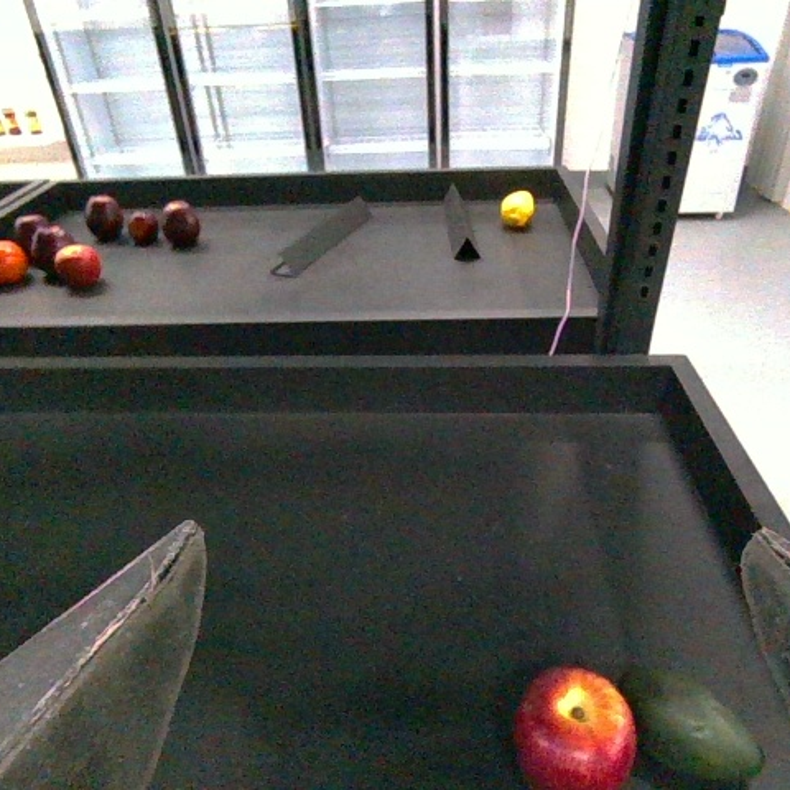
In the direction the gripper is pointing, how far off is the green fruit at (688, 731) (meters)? 0.191m
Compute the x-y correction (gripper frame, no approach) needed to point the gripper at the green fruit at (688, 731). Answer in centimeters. right by 17.1cm, down by 33.8cm
